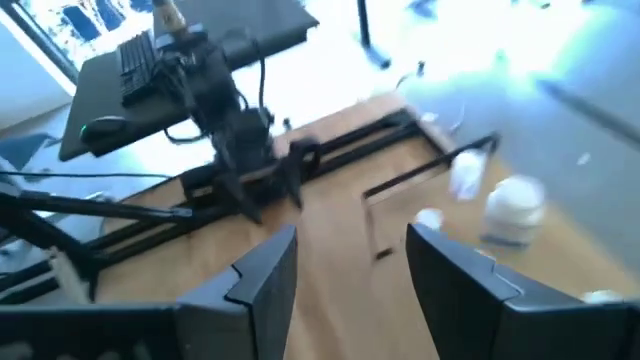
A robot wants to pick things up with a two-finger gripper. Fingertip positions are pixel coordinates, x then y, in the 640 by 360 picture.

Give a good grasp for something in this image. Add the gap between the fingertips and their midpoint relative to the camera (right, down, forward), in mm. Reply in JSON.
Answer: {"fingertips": [[443, 172], [489, 181]], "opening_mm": 54, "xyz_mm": [172, -3, 396]}

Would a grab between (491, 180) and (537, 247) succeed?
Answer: Yes

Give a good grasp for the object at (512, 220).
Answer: [[475, 199], [551, 229]]

